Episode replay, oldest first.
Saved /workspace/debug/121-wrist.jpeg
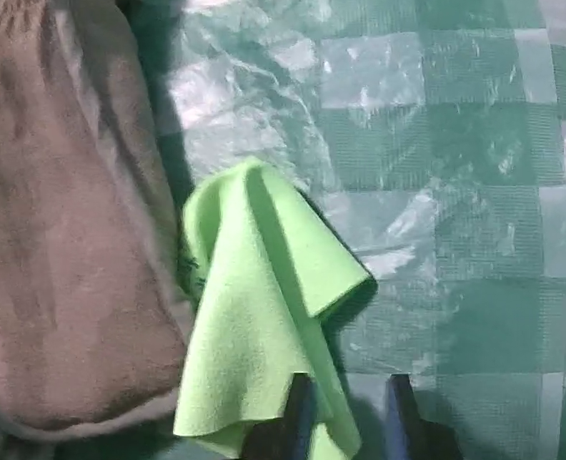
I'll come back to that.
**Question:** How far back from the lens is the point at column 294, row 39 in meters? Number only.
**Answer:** 0.156

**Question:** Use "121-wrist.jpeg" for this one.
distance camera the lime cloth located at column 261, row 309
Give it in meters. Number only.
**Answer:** 0.124

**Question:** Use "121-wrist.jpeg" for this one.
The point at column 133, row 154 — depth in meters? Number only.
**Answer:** 0.144

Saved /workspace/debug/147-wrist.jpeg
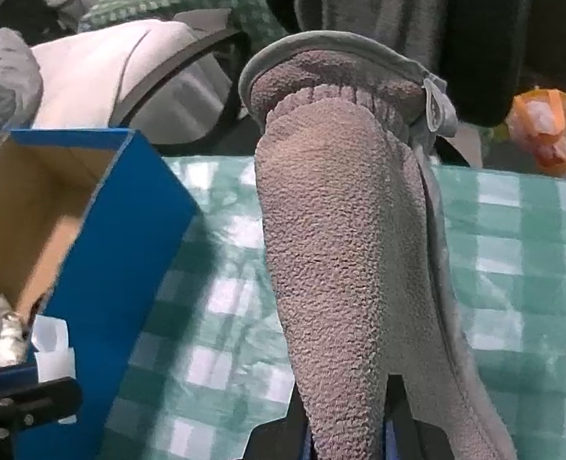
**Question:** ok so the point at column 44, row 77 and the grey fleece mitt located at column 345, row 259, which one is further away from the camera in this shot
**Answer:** point at column 44, row 77

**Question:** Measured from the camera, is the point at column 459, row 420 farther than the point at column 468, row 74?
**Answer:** no

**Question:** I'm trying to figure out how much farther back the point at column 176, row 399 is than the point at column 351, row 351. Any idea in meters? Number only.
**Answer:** 0.214

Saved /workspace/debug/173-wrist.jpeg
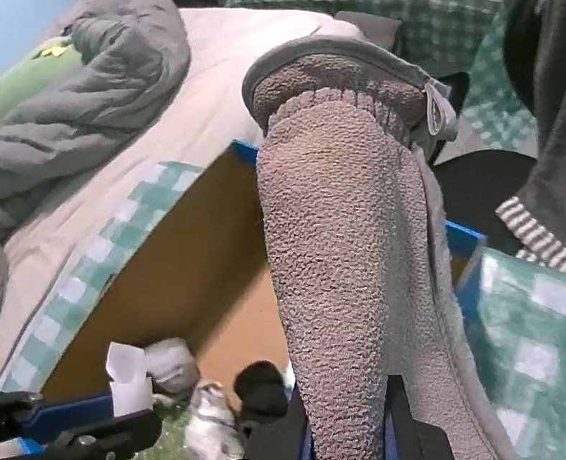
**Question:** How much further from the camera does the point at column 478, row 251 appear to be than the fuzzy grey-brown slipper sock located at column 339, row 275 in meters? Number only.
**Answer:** 0.121

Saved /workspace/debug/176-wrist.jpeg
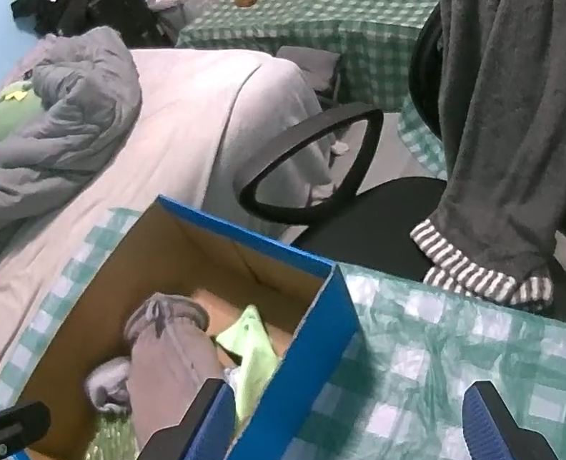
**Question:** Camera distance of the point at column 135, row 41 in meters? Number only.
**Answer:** 1.848

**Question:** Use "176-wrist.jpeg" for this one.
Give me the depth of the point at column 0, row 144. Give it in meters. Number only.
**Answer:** 1.069

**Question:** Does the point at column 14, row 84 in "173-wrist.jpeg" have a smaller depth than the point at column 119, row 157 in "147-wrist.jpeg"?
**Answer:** no

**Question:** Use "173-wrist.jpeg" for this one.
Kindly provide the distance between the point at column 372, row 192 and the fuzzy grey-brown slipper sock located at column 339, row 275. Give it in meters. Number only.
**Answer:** 0.024

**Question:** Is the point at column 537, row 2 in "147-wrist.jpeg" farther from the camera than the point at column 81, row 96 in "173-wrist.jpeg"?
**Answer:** no

